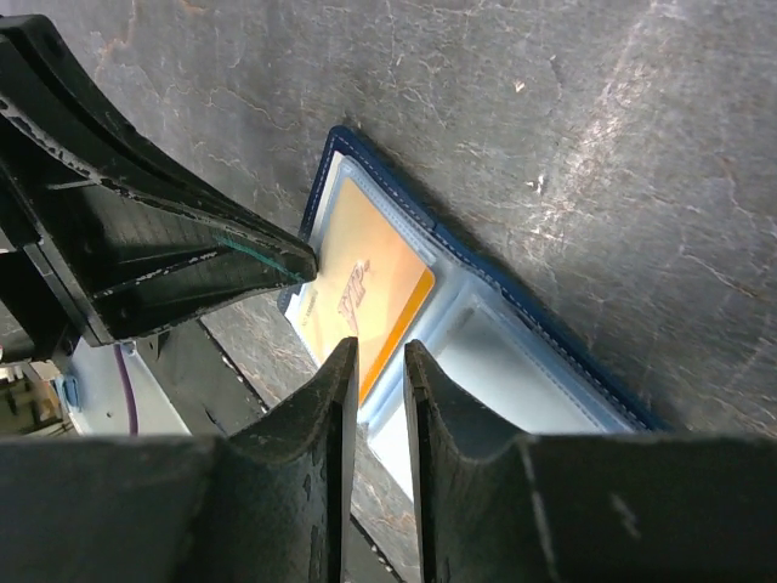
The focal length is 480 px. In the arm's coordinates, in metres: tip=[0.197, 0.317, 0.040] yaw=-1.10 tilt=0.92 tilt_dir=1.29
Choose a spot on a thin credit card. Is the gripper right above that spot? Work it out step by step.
Thin credit card: at (370, 288)
Spot straight below the gripper: (420, 330)
Error right in the picture ≈ -0.025 m
Error up in the picture ≈ 0.010 m
Picture right, in the arm's axes = (cos(yaw), sin(yaw)) = (cos(-1.10), sin(-1.10)) = (0.454, -0.891)
Picture up, in the arm's axes = (-sin(yaw), cos(yaw)) = (0.891, 0.454)
Move = error right × picture right + error up × picture up = -0.025 × (0.454, -0.891) + 0.010 × (0.891, 0.454) = (-0.002, 0.027) m
Target = tip + move = (0.197, 0.317) + (-0.002, 0.027) = (0.195, 0.344) m
Distance to move = √((-0.002)² + 0.027²) = 0.027 m
Lined up (within 0.02 m)? 0.027 ≥ 0.02, so no
